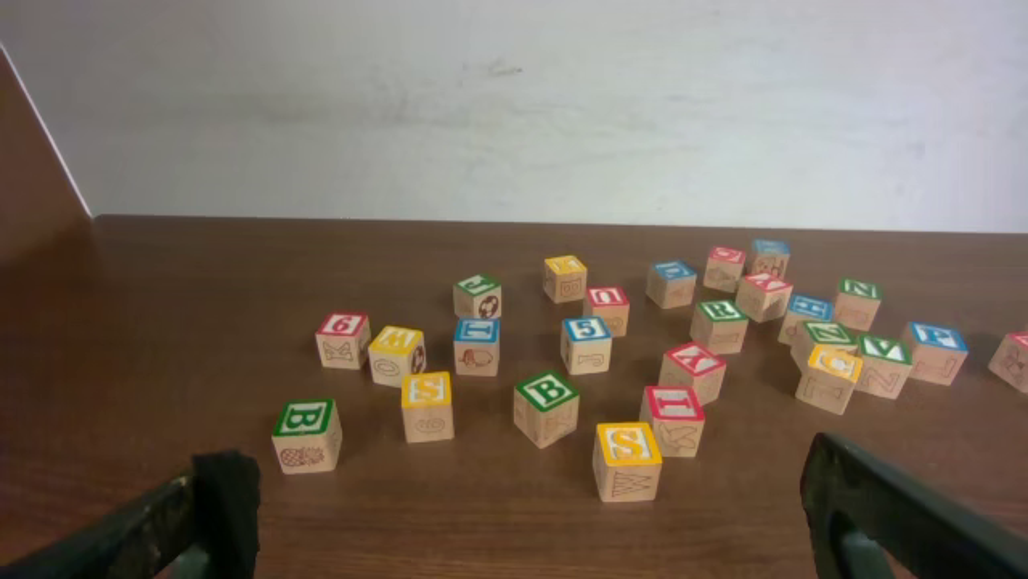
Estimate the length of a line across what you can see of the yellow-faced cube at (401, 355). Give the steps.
Physical span ≈ 3.9 cm
Edge pixels: (369, 360), (425, 352)
Span in pixels = sqrt((425 - 369)^2 + (360 - 352)^2) = 57 px
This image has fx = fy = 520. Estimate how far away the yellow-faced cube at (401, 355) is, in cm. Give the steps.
Distance from the camera = focal length * physical span / span in pixels = 520 * 3.9 / 57 = 35.6 cm
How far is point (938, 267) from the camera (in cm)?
53.3
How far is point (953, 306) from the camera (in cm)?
46.7
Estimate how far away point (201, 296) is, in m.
0.48
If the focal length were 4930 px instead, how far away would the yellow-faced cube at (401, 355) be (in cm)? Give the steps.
Distance from the camera = focal length * physical span / span in pixels = 4930 * 3.9 / 57 = 337.3 cm
